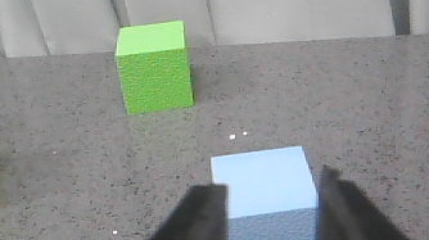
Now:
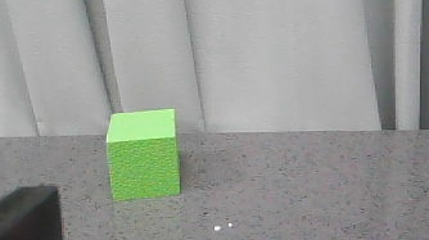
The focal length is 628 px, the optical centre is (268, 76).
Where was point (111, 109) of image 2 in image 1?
[119, 25]
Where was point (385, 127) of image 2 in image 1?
[400, 32]
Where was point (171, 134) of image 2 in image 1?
[181, 45]
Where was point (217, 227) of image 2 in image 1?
[232, 136]
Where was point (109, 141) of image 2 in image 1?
[119, 55]
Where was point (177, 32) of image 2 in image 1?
out of view
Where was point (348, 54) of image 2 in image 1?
out of view
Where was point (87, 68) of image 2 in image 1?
out of view
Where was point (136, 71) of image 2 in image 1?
out of view
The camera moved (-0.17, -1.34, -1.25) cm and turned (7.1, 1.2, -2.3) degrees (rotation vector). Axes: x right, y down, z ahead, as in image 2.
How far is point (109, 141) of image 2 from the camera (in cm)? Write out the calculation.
Match in image 1: (119, 55)
Lens distortion: small
Without the rotation = (119, 55) rotated by (-7.1, -1.2, 2.3) degrees = (104, 127)
Parallax in y = 127 - 141 = -14 px
Pixels from centre = 127 - 76 = 51 px
Depth = (focal length · move down - pixels from centre · move ahead) / parallax = (628 · (-1.34) - 51 · (-1.25)) / (-14) = (-841.52 - (-63.75)) / (-14) = -777.77 / (-14) = 55.6 cm
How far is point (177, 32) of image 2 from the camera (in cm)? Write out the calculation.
Match in image 1: out of view, so can't triangulate
Depth by eye ≈ 65.2 cm
